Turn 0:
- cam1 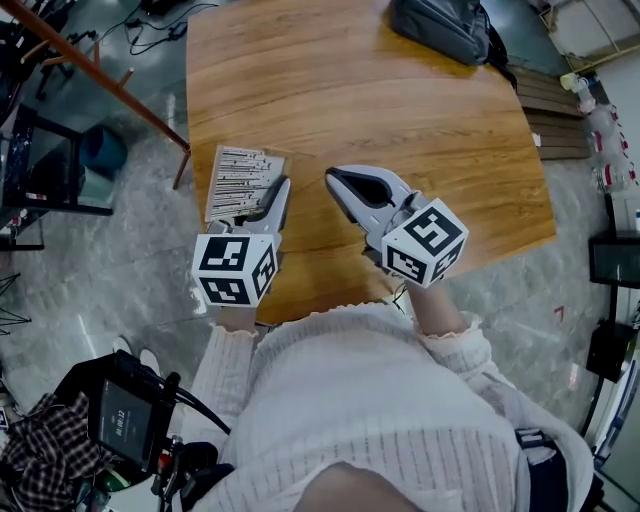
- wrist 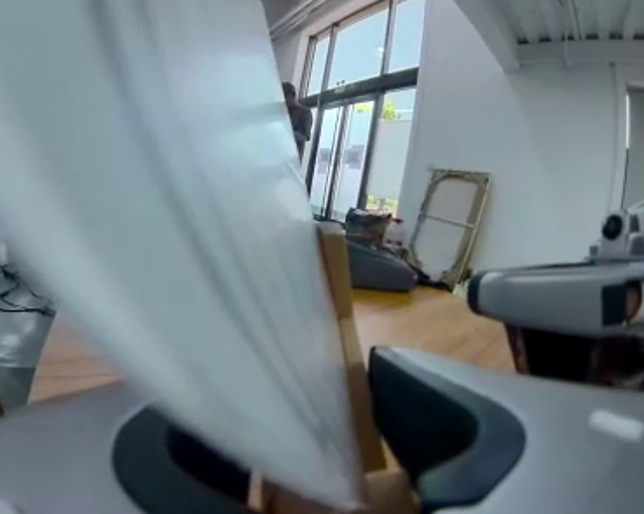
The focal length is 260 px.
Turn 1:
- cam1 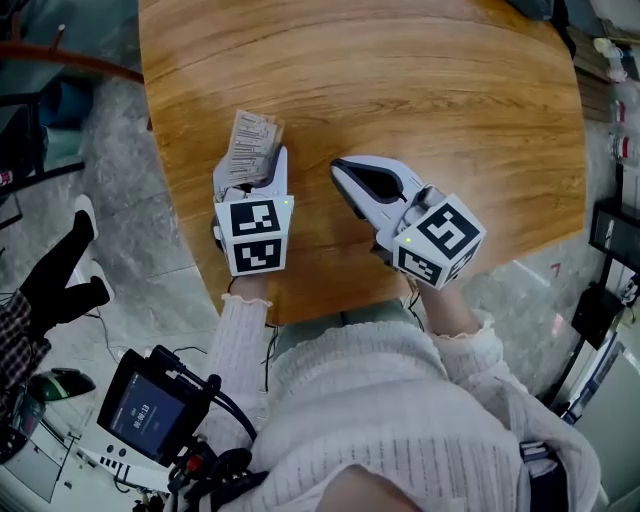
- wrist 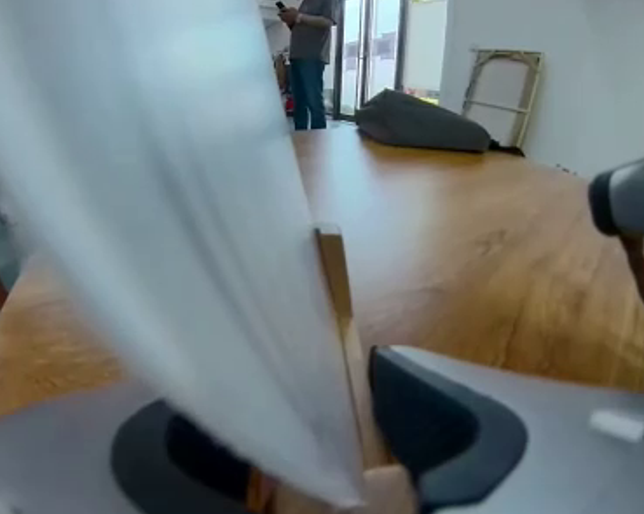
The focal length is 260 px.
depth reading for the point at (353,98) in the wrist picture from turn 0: 13.6 feet
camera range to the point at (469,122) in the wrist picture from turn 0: 8.2 feet
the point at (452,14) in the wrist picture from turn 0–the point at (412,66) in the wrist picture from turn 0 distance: 3.3 feet
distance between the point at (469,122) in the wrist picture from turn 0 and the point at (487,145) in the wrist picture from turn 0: 1.1 feet
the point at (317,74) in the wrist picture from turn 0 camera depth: 16.1 feet
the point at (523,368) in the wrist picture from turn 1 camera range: 0.4 feet
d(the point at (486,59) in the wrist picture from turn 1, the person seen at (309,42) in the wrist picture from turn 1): 6.1 feet
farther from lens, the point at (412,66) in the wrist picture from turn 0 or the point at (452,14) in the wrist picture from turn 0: the point at (412,66) in the wrist picture from turn 0
